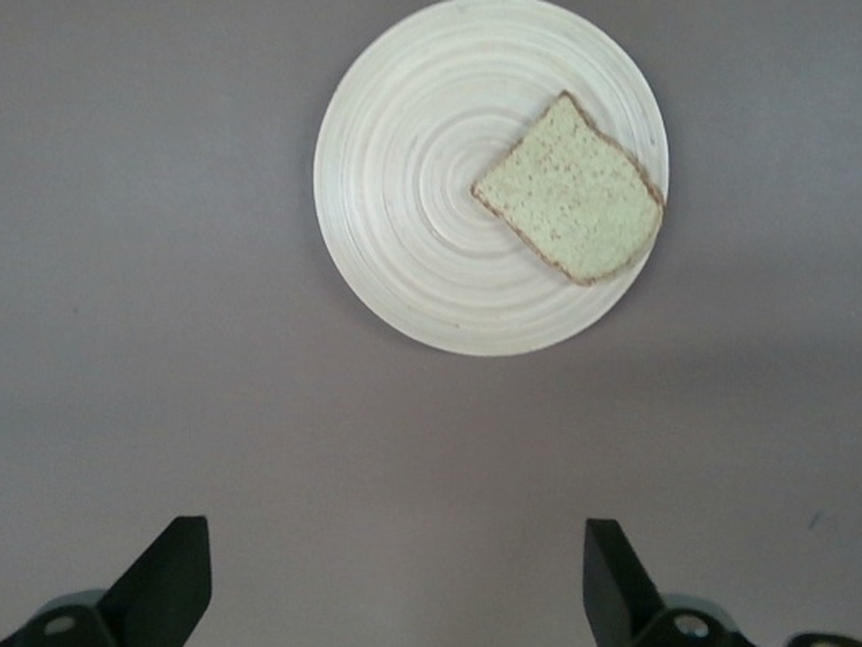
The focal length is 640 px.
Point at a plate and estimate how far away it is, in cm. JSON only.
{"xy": [452, 86], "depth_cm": 55.2}
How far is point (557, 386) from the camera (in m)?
0.61
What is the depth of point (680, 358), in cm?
59.4
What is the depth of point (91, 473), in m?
0.65
